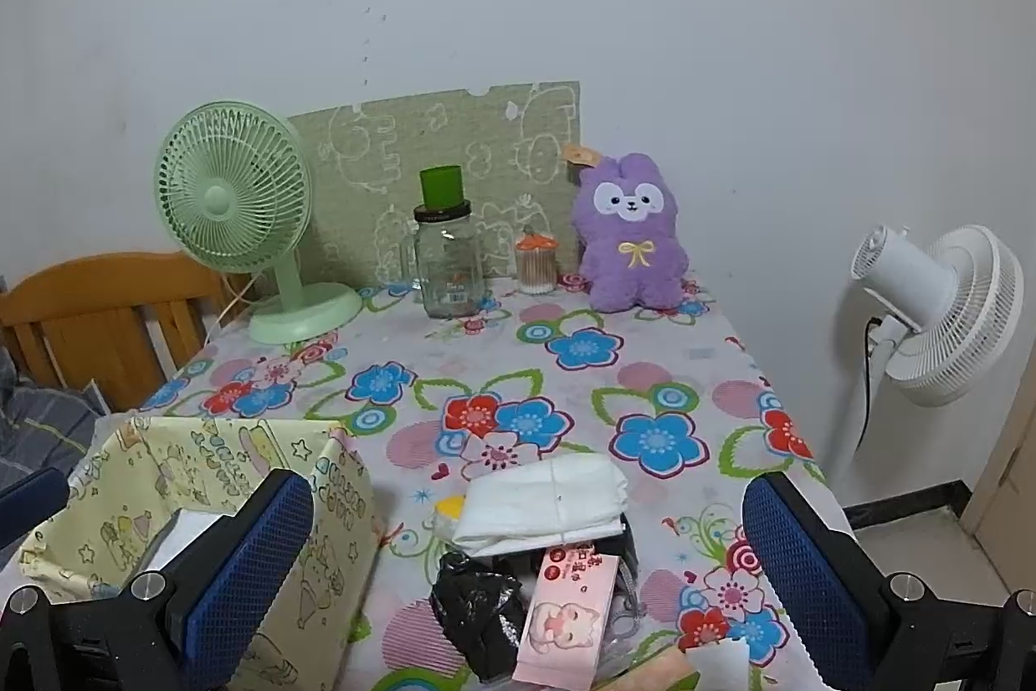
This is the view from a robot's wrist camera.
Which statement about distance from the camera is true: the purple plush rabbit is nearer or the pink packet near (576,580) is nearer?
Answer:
the pink packet is nearer
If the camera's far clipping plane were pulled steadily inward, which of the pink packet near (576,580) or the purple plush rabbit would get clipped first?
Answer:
the purple plush rabbit
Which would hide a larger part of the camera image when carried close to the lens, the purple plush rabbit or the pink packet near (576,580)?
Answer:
the purple plush rabbit
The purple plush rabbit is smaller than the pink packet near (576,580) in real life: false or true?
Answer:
false
